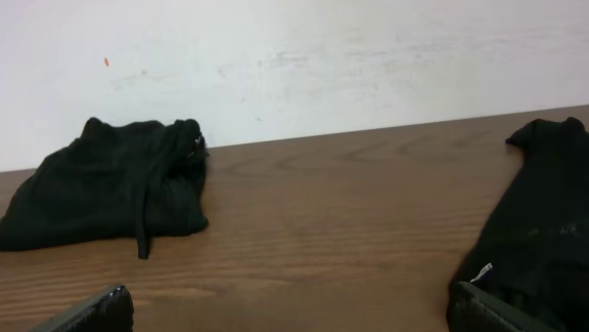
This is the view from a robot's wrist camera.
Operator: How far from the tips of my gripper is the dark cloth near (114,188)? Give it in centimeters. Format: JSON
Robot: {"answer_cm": 37.7}
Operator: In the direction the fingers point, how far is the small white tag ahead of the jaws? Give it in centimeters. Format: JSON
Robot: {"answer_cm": 17.7}
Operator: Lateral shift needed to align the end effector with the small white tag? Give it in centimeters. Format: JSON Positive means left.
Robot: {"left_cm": -19.5}
